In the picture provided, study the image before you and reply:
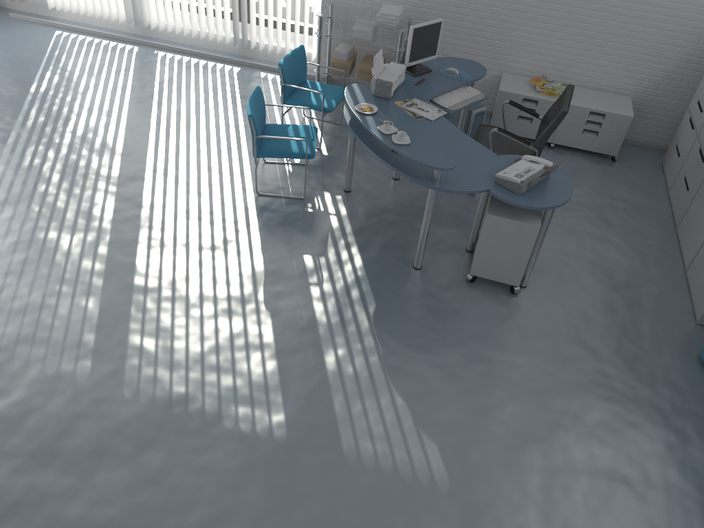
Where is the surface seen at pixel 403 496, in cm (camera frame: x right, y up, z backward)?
(26, -118, -310)

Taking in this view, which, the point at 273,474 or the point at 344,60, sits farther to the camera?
the point at 344,60

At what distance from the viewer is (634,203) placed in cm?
533

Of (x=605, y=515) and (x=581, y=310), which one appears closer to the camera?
(x=605, y=515)

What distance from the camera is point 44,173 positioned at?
4920 mm

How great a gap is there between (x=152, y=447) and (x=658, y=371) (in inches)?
121

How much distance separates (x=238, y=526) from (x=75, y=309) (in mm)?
1814

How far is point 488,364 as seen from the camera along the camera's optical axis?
3803 mm

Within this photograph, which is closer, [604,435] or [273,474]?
[273,474]

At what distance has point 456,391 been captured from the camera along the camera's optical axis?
362cm

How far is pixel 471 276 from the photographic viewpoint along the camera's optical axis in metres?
4.33

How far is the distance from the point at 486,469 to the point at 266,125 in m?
3.20

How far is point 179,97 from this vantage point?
6.07 metres

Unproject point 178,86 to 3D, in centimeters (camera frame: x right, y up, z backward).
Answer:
(-178, 182, -626)

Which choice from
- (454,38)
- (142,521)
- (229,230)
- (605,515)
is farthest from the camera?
(454,38)

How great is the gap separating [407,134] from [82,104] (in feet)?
11.4

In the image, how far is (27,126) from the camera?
5436 millimetres

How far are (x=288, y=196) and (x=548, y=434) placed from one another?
2.69 meters

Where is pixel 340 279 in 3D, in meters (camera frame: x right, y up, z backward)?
(-0.08, -0.11, -4.27)

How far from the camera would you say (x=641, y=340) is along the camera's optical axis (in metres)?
4.07

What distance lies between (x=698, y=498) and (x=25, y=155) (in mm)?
5370

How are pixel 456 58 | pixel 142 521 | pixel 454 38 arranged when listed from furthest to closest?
pixel 454 38 > pixel 456 58 > pixel 142 521

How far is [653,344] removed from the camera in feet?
13.3
